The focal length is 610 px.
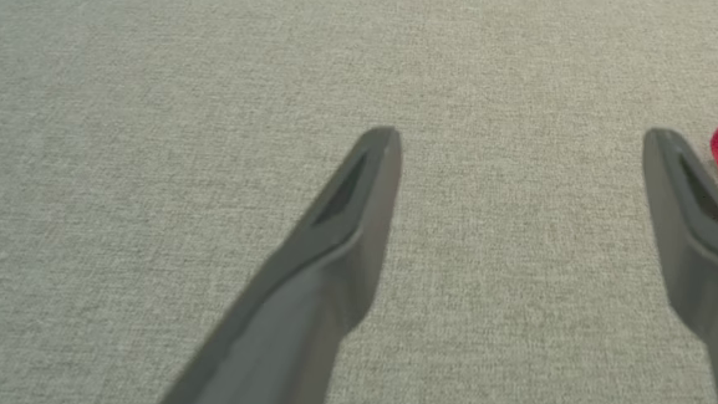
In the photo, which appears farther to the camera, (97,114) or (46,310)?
(97,114)

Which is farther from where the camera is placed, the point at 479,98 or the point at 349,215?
the point at 479,98

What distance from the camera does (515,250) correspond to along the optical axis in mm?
221

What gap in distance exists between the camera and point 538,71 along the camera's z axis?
0.299 metres

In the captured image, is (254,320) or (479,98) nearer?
(254,320)

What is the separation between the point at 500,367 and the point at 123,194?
0.517ft

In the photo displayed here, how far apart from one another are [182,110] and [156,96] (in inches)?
0.72

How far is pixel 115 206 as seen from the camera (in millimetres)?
254

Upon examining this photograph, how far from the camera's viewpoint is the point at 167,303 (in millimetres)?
223

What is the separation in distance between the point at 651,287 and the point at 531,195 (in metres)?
0.059

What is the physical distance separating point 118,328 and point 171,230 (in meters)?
0.040

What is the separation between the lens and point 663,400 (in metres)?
0.181

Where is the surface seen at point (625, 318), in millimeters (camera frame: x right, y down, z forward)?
(90, 41, 199)

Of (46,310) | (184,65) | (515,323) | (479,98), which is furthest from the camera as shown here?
(184,65)

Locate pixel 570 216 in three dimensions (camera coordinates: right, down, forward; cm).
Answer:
(8.2, 0.7, 22.9)

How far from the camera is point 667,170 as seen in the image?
86mm

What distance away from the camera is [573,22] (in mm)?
339

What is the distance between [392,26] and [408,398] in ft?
0.706

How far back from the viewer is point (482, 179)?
0.247 meters

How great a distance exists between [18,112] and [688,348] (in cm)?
29.6

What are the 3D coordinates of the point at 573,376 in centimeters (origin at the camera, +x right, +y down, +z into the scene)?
(6.7, 5.5, 19.0)

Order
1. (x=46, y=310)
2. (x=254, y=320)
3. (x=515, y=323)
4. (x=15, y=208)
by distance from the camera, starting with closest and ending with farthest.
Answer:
(x=254, y=320)
(x=515, y=323)
(x=46, y=310)
(x=15, y=208)

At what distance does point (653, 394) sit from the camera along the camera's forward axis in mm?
182
